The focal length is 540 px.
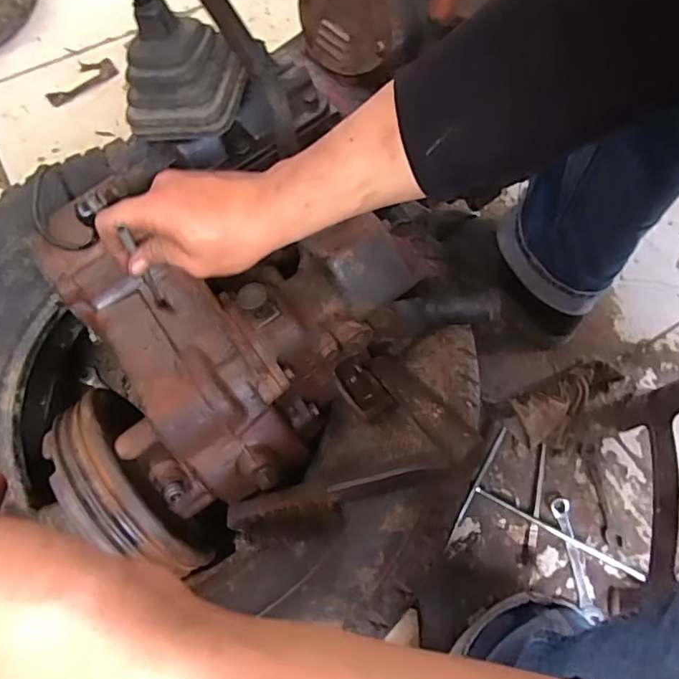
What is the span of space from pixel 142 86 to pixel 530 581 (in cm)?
70.3

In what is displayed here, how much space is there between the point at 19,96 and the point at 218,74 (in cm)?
72.5

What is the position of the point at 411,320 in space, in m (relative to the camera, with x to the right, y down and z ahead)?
(0.079, -0.020, 0.595)

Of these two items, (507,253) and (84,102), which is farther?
(84,102)

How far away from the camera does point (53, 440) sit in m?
0.517

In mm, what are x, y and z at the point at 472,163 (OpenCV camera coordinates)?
(83, -111, 347)

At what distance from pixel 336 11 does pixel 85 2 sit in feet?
2.677

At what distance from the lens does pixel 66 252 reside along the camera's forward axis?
526 mm

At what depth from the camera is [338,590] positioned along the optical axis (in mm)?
504

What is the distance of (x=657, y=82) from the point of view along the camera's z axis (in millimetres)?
290

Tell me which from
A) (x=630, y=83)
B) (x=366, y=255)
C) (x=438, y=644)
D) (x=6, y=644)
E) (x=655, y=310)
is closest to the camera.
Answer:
(x=6, y=644)

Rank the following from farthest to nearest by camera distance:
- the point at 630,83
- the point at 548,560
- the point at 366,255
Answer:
the point at 548,560, the point at 366,255, the point at 630,83

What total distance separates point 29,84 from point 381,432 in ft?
3.107

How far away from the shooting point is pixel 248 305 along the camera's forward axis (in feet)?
1.607

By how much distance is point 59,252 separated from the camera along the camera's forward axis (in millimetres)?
527

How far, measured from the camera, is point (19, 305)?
626 millimetres

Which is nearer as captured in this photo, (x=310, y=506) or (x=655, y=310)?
(x=310, y=506)

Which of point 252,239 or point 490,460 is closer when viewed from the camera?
point 252,239

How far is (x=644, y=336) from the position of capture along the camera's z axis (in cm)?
81.8

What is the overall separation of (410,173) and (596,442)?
1.836 feet

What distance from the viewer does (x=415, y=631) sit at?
62.9cm

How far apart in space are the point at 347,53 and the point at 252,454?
41.8 centimetres

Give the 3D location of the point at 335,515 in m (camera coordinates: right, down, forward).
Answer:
(-0.005, 0.180, 0.538)
